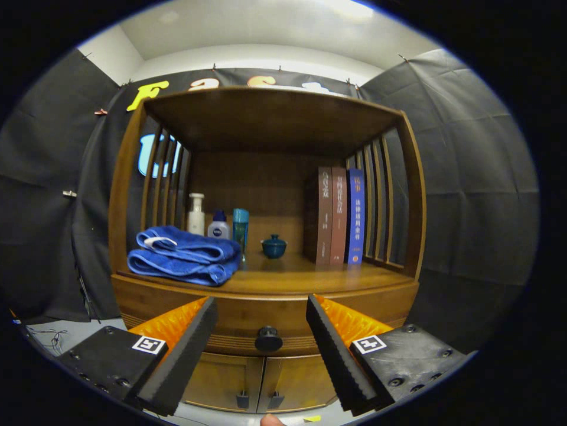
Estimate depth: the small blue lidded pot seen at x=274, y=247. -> That's 474 mm.
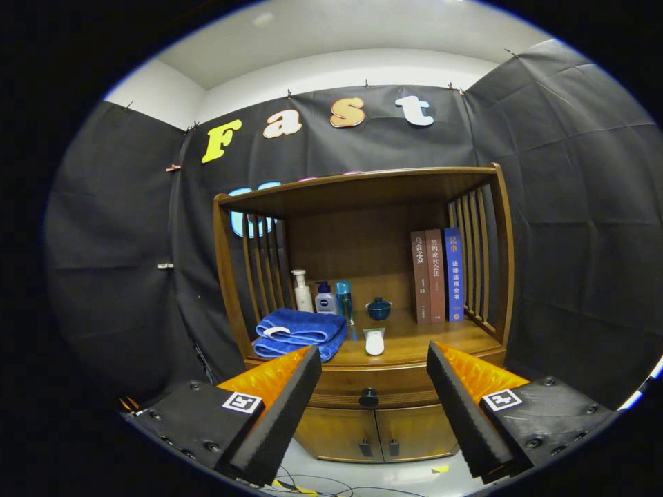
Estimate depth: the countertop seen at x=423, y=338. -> That's 425 mm.
